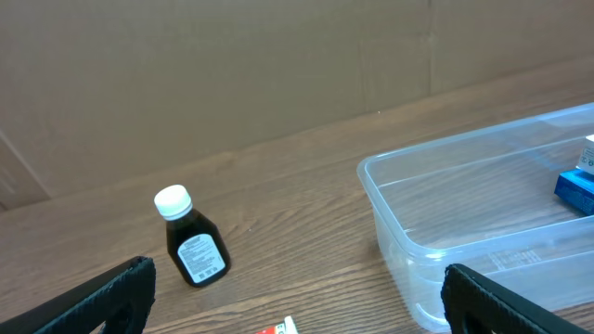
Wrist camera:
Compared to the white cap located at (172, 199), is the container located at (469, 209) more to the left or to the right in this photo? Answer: right
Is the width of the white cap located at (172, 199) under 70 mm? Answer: yes
